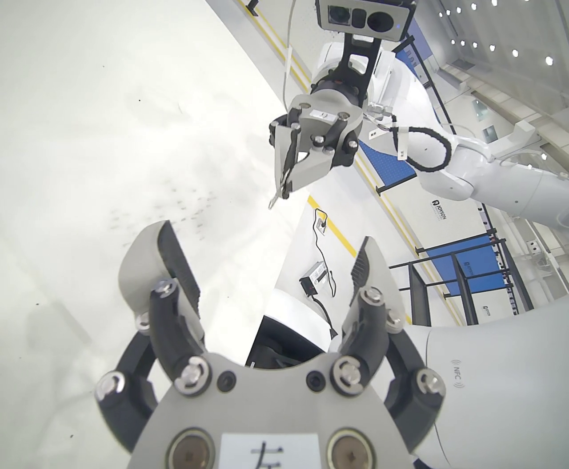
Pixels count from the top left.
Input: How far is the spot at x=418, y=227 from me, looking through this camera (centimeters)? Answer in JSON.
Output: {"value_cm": 353.6}
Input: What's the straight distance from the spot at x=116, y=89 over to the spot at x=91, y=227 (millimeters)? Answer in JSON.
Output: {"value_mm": 193}
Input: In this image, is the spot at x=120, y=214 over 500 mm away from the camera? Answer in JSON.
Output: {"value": false}
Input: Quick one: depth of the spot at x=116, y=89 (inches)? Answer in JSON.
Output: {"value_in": 10.3}
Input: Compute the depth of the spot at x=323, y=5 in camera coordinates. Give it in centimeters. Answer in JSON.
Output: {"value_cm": 13.8}
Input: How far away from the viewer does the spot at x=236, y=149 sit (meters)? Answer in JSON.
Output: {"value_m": 0.394}
